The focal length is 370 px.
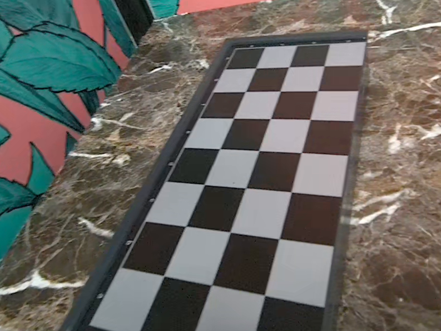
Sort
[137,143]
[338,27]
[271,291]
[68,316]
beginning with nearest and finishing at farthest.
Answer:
[271,291] < [68,316] < [137,143] < [338,27]

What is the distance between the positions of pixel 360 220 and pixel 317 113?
0.069 metres

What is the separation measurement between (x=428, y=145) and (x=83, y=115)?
0.367m

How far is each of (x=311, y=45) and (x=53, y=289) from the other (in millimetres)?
246

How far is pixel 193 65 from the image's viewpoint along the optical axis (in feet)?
1.292

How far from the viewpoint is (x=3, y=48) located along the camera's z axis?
1.178 feet

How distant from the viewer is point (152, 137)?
33.6 centimetres

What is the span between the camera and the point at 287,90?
0.261m

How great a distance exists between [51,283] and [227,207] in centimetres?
13.8

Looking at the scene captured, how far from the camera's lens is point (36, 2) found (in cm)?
39.2

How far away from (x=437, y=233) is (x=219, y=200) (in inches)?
4.88

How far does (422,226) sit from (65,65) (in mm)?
381

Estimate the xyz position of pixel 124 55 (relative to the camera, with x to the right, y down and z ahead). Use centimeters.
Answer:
(-12.7, -14.1, 52.4)

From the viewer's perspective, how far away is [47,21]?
40.4 centimetres

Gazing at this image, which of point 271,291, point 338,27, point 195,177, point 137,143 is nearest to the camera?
point 271,291

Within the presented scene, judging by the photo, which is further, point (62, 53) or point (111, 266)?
point (62, 53)

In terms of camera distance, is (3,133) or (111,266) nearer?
(111,266)

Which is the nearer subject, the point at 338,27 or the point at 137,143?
the point at 137,143

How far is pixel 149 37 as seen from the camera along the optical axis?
46.3 centimetres

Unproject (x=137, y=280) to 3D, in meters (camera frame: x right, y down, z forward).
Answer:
(-0.040, 0.054, 0.201)

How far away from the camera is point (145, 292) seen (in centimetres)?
19.5

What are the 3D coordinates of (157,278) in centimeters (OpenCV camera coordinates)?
(-3.0, 5.2, 19.8)

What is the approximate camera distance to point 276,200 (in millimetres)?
204
